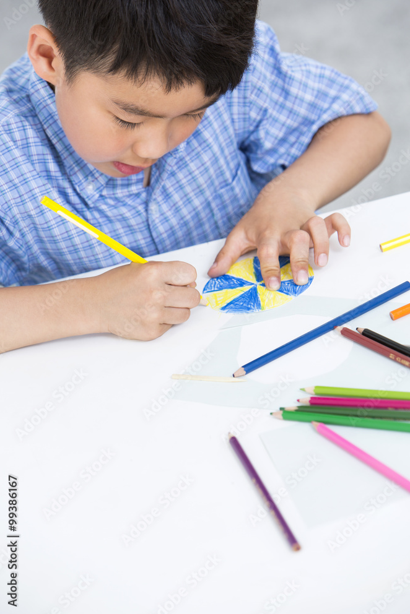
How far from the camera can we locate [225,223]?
2.67 feet

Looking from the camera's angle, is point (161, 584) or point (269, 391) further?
point (269, 391)

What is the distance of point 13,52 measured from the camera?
6.80 feet

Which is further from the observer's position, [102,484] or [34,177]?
[34,177]

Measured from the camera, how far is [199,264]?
24.0 inches

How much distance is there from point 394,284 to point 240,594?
0.35 meters

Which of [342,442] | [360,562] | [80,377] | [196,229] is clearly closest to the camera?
[360,562]

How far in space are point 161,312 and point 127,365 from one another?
7 centimetres

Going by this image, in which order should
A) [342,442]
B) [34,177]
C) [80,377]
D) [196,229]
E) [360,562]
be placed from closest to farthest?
[360,562], [342,442], [80,377], [34,177], [196,229]

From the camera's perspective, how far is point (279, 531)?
1.10 ft

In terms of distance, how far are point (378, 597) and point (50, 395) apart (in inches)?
12.6

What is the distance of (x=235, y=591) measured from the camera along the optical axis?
0.31m

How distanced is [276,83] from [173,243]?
11.9 inches

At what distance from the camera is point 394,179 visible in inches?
60.0

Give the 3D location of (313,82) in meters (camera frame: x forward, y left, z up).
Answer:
(0.76, -0.17, 0.36)

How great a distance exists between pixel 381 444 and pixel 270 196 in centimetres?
40

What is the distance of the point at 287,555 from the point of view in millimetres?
322

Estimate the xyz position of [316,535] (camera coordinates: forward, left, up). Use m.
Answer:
(0.33, -0.08, -0.16)

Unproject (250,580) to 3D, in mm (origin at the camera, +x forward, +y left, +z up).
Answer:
(314, -30, -178)

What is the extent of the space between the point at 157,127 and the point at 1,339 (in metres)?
0.28

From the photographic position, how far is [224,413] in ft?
1.38

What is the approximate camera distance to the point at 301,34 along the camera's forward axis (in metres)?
2.02

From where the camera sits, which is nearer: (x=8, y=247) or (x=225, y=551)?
(x=225, y=551)
